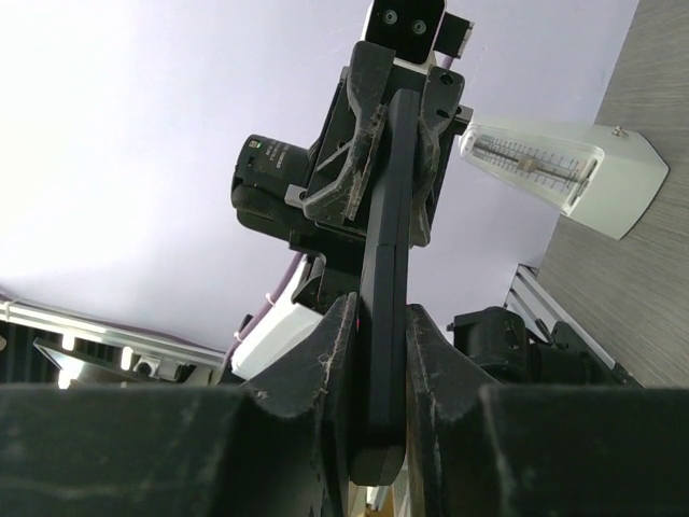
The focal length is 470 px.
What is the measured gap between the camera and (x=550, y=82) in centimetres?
67.9

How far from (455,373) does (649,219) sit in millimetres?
460

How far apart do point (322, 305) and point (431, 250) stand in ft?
1.369

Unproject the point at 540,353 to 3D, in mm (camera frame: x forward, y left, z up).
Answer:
(464, -204, -99)

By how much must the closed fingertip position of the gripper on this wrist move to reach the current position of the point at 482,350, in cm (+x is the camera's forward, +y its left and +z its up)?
(29.5, -12.4, -7.3)

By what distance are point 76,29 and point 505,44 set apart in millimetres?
626

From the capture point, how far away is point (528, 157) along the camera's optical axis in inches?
18.53

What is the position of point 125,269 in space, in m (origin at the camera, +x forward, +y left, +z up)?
(0.815, 0.363, -0.019)

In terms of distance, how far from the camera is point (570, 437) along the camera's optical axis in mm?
32

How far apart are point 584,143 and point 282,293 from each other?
0.339m

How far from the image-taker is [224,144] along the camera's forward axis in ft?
2.433

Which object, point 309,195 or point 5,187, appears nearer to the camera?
point 309,195

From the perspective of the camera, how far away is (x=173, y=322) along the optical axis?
2.745ft

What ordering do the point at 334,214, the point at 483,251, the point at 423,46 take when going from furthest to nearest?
1. the point at 483,251
2. the point at 423,46
3. the point at 334,214

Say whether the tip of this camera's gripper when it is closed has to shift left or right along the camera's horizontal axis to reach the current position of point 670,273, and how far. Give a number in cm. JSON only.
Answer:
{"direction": "right", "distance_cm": 28.2}

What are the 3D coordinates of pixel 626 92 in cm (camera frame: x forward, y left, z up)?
(55.0, -35.4, 20.9)

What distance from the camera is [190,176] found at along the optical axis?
2.495ft

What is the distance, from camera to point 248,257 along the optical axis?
793 mm

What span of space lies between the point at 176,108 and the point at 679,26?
0.671 m

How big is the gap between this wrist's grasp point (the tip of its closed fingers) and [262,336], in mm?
346

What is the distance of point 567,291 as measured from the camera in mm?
575

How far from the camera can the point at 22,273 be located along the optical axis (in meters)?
0.830

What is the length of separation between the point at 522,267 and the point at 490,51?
13.49 inches

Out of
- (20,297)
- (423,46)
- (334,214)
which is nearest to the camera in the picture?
(334,214)

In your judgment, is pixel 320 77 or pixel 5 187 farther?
pixel 5 187

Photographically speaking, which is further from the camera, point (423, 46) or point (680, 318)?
point (680, 318)

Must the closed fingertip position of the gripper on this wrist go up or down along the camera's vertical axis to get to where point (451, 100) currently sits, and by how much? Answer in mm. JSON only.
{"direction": "up", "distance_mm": 100}
